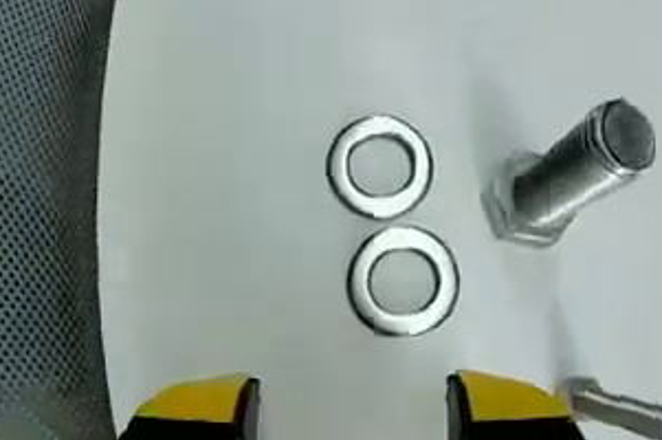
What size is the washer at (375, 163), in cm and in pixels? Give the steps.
True span ~ 3.6 cm
Edge pixels: (343, 131), (416, 204)
Span in pixels = sqrt((416 - 343)**2 + (204 - 131)**2) = 103 px
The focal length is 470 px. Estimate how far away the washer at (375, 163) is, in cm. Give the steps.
Depth = focal length * true span / span in pixels = 470 * 3.6 / 103 = 16.4 cm
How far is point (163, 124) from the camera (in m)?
0.168
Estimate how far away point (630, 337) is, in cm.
13.8
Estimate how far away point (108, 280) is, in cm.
15.1
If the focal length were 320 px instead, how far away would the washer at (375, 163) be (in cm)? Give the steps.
Depth = focal length * true span / span in pixels = 320 * 3.6 / 103 = 11.2 cm
